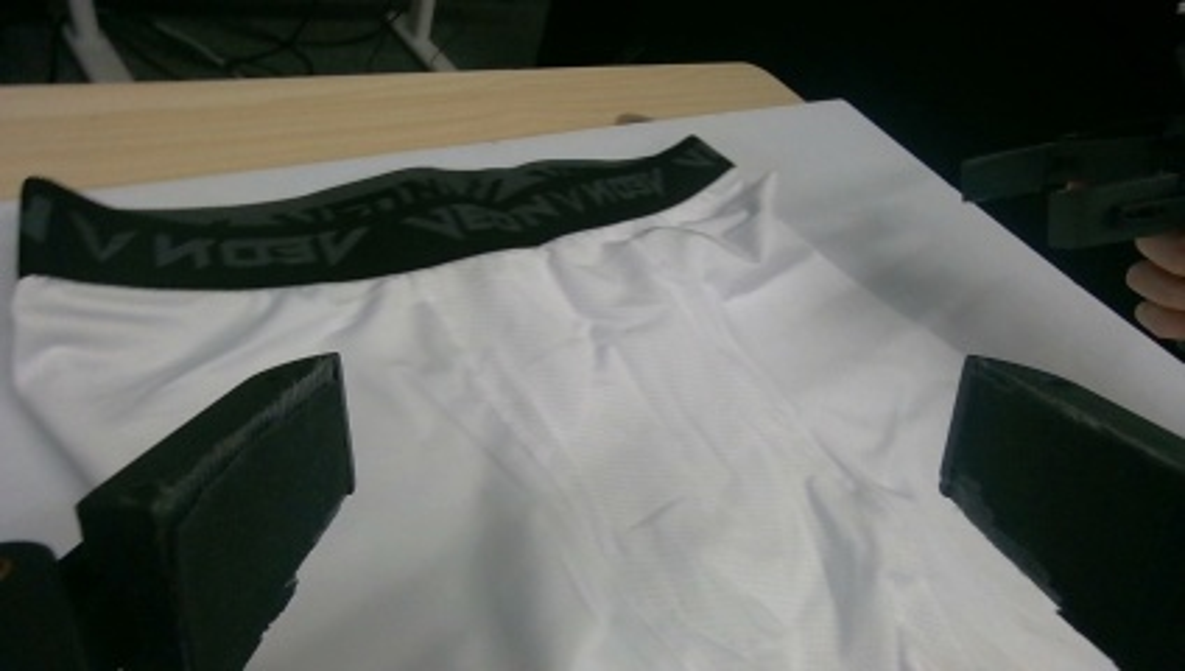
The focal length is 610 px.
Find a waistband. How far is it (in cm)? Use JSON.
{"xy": [364, 230], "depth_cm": 24.7}
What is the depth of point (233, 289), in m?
0.210
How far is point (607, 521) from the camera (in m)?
0.203
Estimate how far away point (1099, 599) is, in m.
0.064
